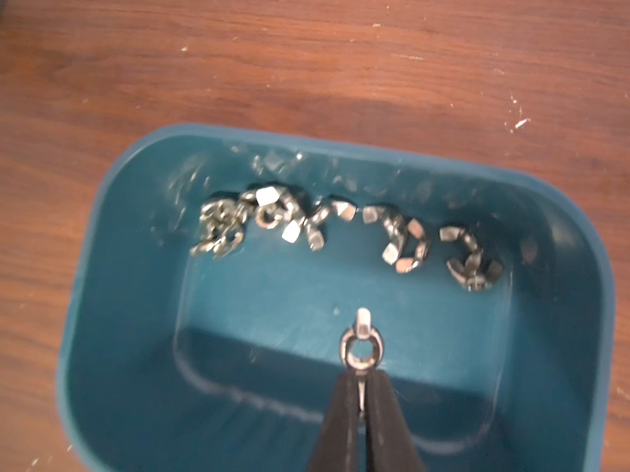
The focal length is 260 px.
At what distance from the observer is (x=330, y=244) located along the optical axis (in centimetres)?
18.8

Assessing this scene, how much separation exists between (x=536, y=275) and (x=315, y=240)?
135 mm

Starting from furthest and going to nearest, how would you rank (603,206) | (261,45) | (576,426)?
(261,45) > (603,206) > (576,426)

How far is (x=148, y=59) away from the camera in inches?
9.82

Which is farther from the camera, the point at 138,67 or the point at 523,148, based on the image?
the point at 138,67

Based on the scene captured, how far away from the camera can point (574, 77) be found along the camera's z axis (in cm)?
16.7

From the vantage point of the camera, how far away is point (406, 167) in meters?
0.12

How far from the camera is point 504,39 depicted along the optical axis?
18.1cm

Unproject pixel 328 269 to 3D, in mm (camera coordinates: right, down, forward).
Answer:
(11, 22, 187)

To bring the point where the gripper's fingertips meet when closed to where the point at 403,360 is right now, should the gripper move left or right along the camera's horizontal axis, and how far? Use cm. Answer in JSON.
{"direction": "right", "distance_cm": 4.6}

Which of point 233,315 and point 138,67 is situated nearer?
point 233,315

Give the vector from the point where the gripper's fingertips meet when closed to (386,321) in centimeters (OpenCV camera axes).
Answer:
(3.6, 0.3, 8.1)

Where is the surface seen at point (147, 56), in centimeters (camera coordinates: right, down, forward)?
(-14.2, -14.4, 25.0)

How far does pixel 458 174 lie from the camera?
11.5 centimetres

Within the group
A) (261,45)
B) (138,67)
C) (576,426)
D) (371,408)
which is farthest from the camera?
(138,67)

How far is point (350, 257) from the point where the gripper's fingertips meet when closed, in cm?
9.8

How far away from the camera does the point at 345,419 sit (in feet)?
0.23

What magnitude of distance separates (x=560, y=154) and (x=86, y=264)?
0.29m

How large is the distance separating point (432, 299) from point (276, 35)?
22.9 centimetres

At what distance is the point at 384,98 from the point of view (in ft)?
0.65

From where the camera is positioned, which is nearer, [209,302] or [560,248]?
[560,248]

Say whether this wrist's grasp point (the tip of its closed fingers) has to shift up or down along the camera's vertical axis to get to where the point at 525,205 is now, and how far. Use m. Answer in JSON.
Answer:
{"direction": "up", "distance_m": 0.065}

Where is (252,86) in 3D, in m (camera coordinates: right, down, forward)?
(-0.048, -0.113, 0.224)

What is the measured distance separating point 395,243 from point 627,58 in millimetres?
208

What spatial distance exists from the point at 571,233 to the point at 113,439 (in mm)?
239

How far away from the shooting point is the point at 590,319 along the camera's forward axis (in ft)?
0.33
